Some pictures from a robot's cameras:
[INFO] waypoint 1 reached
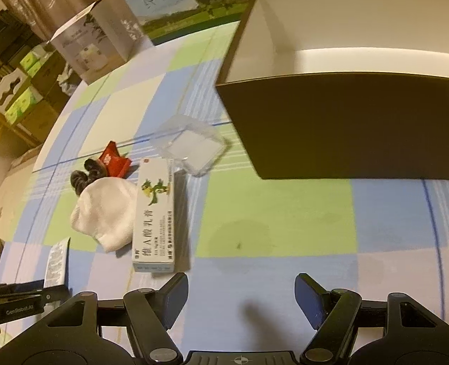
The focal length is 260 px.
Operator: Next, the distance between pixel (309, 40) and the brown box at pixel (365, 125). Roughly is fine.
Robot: Around 25 centimeters.
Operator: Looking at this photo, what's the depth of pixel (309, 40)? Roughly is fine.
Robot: I'd estimate 35 centimeters.
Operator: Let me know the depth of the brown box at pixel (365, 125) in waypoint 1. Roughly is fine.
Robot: About 17 centimeters from the camera.
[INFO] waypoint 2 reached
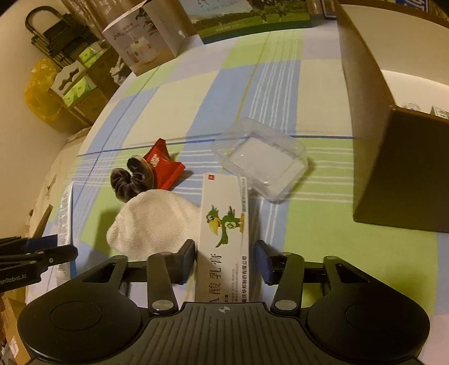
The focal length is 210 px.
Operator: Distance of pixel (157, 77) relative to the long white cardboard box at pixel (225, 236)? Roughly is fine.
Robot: About 44 centimeters, straight-line.
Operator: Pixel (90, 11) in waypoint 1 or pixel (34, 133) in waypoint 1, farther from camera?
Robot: Pixel (34, 133) in waypoint 1.
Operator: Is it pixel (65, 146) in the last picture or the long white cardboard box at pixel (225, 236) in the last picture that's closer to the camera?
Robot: The long white cardboard box at pixel (225, 236) in the last picture is nearer the lens.
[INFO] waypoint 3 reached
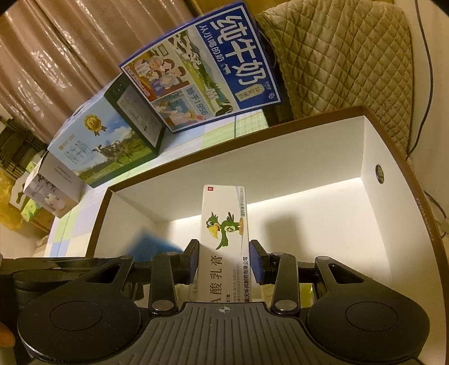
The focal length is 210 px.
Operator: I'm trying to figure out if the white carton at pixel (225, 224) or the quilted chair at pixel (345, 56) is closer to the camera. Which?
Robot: That's the white carton.
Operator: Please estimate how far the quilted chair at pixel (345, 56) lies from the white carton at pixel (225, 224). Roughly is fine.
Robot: The distance is about 46 centimeters.
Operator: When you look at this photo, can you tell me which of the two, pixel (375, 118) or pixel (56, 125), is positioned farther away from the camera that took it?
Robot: pixel (56, 125)
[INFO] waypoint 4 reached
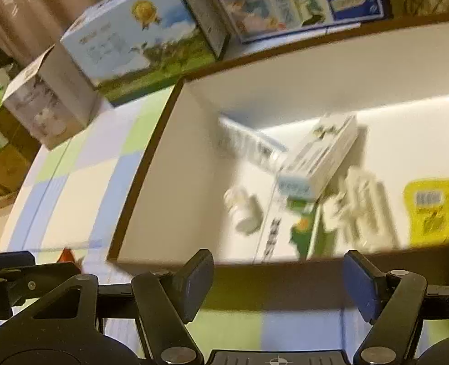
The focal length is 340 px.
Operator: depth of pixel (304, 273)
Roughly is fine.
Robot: Depth: 20 centimeters.
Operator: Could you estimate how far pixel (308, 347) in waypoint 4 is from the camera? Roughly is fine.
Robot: About 26 centimeters from the camera.
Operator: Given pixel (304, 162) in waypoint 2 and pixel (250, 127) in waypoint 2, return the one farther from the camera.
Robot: Pixel (250, 127) in waypoint 2, it's more distant.
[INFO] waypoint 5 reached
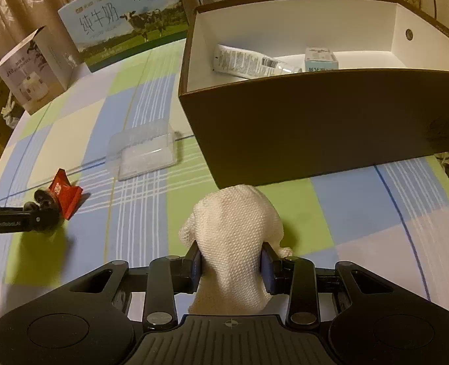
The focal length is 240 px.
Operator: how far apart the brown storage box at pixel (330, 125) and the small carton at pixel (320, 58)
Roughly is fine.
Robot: Straight line: 13 centimeters.
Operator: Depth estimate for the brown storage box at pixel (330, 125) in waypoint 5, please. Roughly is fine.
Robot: Approximately 17 centimeters.
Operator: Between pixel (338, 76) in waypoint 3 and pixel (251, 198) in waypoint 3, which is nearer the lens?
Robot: Pixel (251, 198) in waypoint 3 is nearer the lens.
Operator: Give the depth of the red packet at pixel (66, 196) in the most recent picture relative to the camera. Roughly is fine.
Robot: 27 centimeters.
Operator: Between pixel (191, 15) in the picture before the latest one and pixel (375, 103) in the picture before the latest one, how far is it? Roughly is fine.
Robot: Estimated: 34 centimeters.
